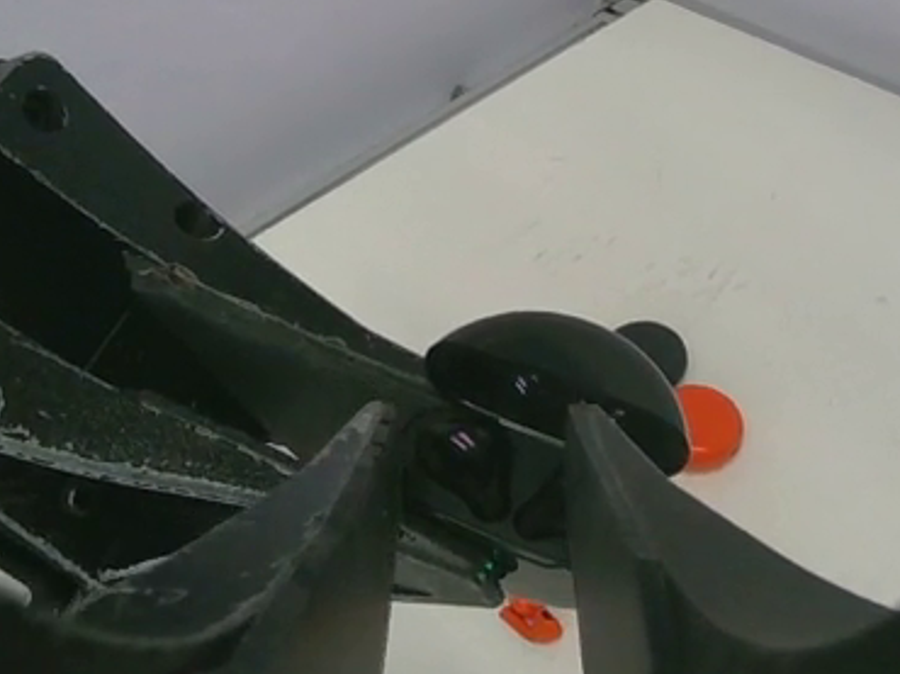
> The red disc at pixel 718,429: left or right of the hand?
right
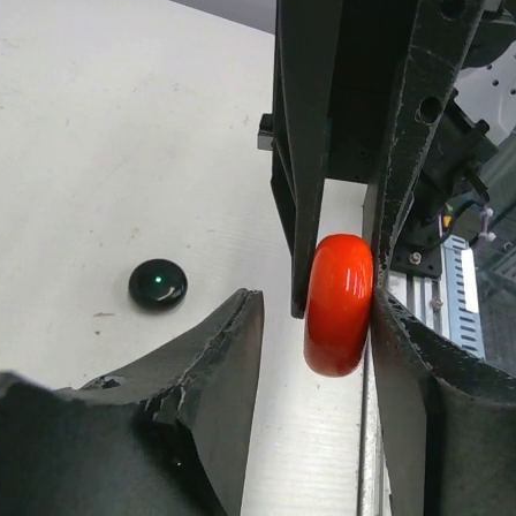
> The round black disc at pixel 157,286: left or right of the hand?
left
